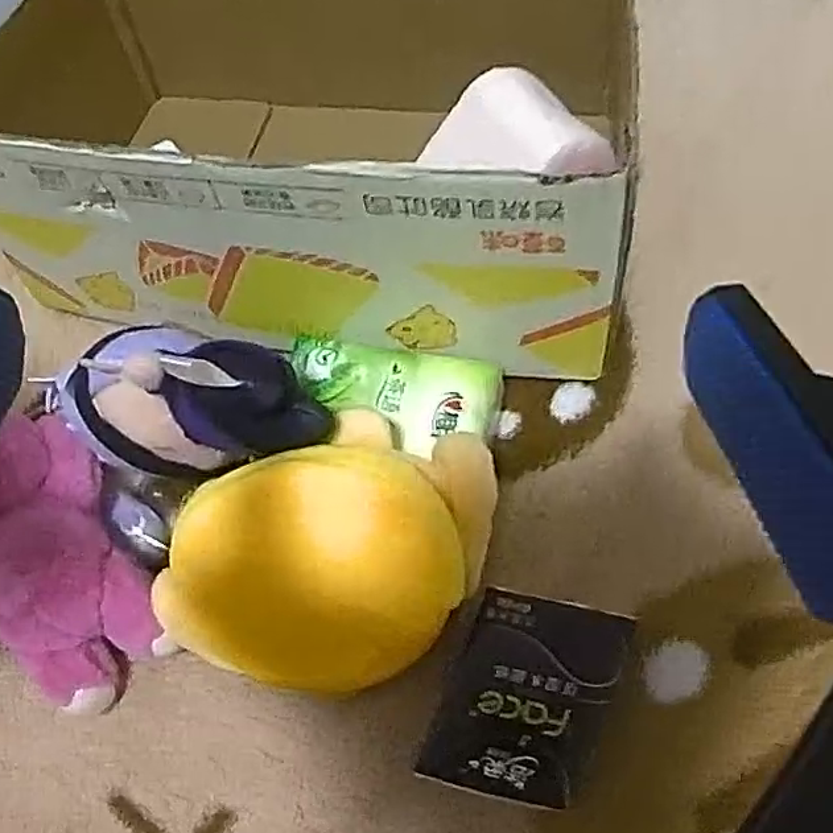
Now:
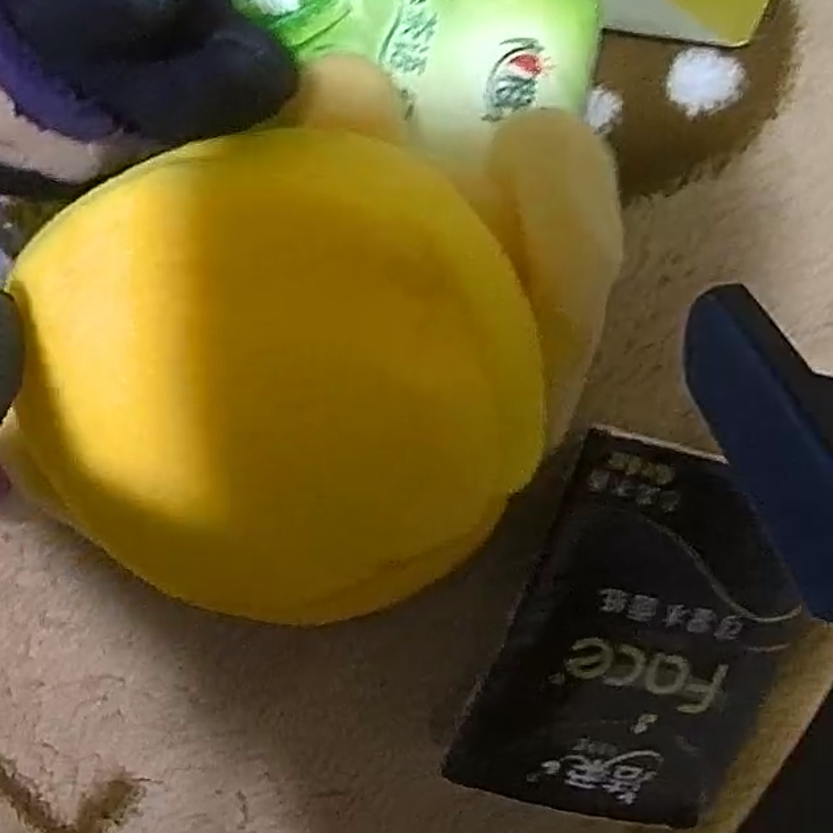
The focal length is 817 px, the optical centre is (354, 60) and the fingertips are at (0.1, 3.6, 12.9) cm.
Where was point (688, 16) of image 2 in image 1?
[557, 367]
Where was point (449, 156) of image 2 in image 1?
[414, 457]
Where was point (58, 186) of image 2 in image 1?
[199, 472]
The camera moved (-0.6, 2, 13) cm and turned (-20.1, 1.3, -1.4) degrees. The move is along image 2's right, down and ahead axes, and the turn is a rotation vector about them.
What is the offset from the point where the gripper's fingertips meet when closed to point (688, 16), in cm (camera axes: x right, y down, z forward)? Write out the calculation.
In image 1: (557, 367)
Lens distortion: large, but it has little effect on this depth
Without the rotation = (557, 367) rotated by (20.1, -1.3, 1.4) degrees = (521, 71)
Shift in x = 521 − 688 = -167 px
Pixels from centre = 521 − 354 = 167 px
Depth = (focal length × move right − pixels from centre × move ahead) / shift = (817 × (-0.6) − 167 × 13) / (-167) = (-490.2 − 2171) / (-167) = -2661.2 / (-167) = 15.9 cm
Right of the camera ≈ 6.9 cm
Down from the camera ≈ -0.9 cm
Offset = (right, down, depth) − fingertips = (6.9, -0.9, 15.9) − (0.1, 3.6, 12.9) = (6.8, -4.5, 3.0) cm
Is that point where the fingertips would close? no
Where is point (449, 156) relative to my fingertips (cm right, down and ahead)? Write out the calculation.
In image 1: (414, 457)
Lens distortion: large, but it has little effect on this depth
Without the rotation = (414, 457) rotated by (20.1, -1.3, 1.4) degrees = (385, 144)
Shift in x = 385 − 449 = -64 px
Pixels from centre = 385 − 354 = 31 px
Depth = (focal length × move right − pixels from centre × move ahead) / shift = (817 × (-0.6) − 31 × 13) / (-64) = (-490.2 − 403) / (-64) = -893.2 / (-64) = 14.0 cm
Right of the camera = (x − centre x) × depth / focal length = (449 − 354) × 14.0 / 817 = 1.6 cm
Down from the camera = (y − centre y) × depth / focal length = (156 − 60) × 14.0 / 817 = 1.6 cm
Offset = (right, down, depth) − fingertips = (1.6, 1.6, 14.0) − (0.1, 3.6, 12.9) = (1.5, -2.0, 1.1) cm
Is that point where the fingertips would close? no
